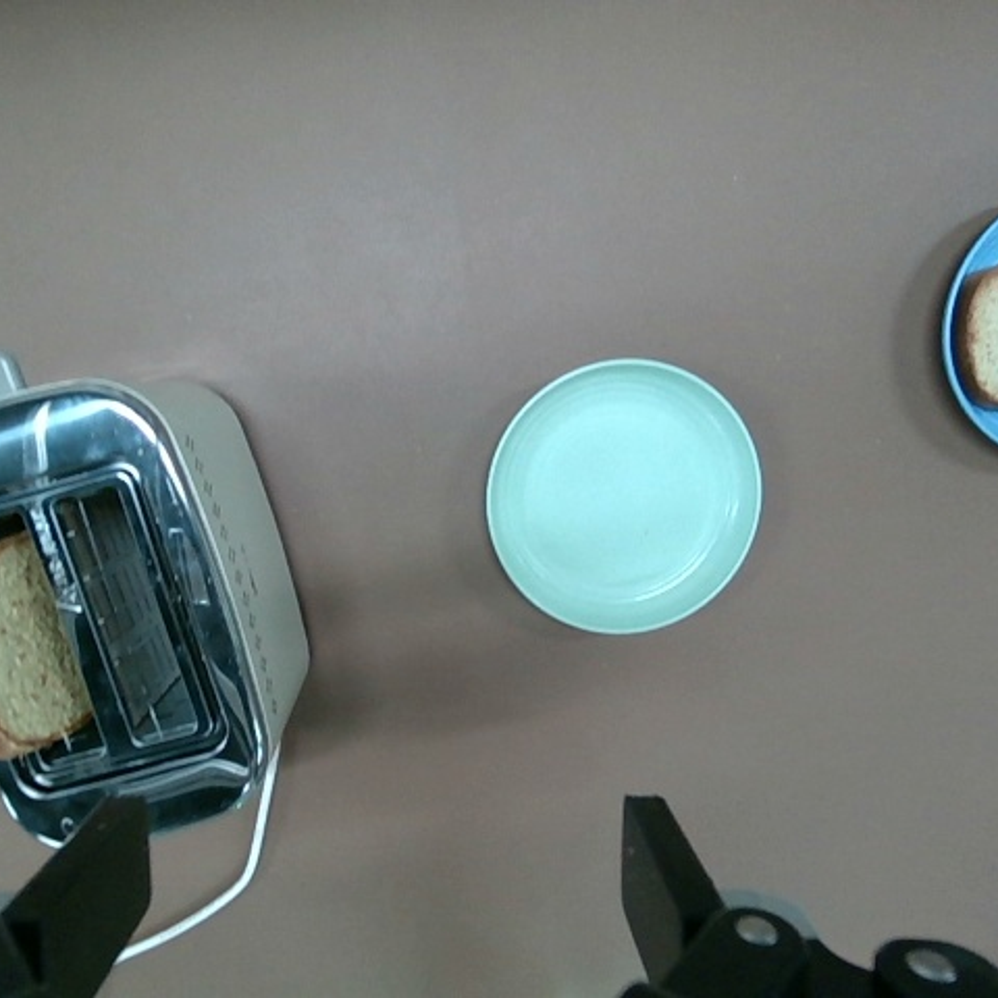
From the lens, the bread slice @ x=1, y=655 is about 0.40 m away.
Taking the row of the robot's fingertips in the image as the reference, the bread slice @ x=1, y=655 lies above it.
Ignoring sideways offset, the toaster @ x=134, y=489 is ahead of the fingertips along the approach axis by 0.25 m.
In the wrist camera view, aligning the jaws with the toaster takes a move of 0.15 m to the left and 0.05 m up.
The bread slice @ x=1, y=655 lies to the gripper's left.
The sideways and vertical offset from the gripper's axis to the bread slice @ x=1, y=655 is 0.21 m to the left and 0.03 m down.
